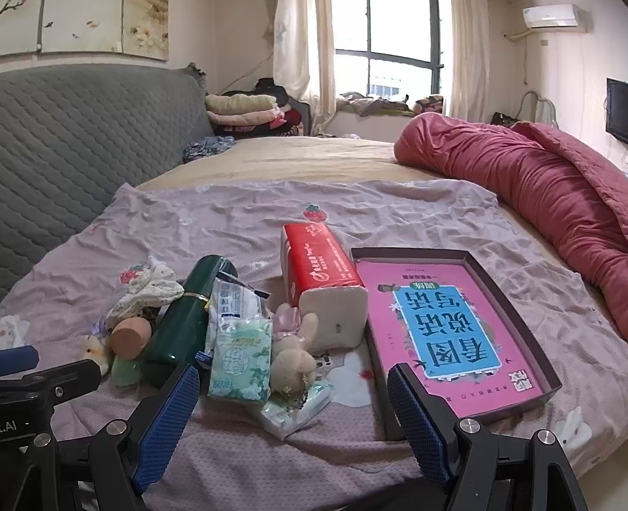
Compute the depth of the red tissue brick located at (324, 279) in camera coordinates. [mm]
Close to 298 millimetres.
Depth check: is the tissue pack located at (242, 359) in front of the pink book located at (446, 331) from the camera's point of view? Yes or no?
yes
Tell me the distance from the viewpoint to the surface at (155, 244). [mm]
542 millimetres.
